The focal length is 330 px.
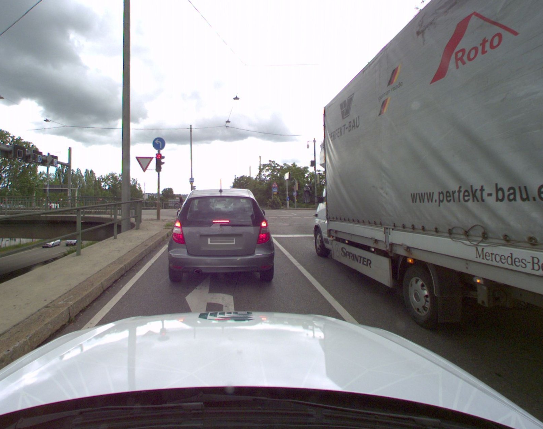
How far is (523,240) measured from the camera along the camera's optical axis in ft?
8.01

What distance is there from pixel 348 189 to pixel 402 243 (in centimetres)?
160

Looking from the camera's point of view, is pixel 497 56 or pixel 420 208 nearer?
pixel 497 56

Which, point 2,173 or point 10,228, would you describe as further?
point 2,173

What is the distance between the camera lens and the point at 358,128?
487 cm

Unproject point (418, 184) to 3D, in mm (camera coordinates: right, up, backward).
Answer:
(1450, 321, -3607)

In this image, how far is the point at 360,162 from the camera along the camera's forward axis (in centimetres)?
477

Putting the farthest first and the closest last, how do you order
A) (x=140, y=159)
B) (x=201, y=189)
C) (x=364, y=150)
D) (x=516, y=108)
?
(x=140, y=159), (x=201, y=189), (x=364, y=150), (x=516, y=108)

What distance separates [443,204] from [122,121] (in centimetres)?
1075

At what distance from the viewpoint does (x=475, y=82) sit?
2730 millimetres

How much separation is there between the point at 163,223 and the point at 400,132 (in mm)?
11361

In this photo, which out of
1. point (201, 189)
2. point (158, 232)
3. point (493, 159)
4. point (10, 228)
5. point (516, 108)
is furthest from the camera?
point (10, 228)

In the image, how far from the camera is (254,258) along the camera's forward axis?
520 cm

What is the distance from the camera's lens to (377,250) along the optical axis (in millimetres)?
4769

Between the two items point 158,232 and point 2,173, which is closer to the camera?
point 158,232

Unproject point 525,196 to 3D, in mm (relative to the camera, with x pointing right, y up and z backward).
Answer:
(1626, 131, -2439)

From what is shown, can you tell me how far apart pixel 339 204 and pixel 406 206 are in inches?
79.5

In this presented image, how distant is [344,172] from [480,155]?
2.59 m

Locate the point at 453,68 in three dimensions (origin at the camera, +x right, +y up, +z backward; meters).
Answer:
(1.54, 1.26, -3.04)

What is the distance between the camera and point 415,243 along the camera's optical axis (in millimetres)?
3691

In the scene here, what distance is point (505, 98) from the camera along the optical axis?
2.49m

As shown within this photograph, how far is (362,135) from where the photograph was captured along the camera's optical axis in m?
4.77

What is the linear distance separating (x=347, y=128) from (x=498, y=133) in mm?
2783
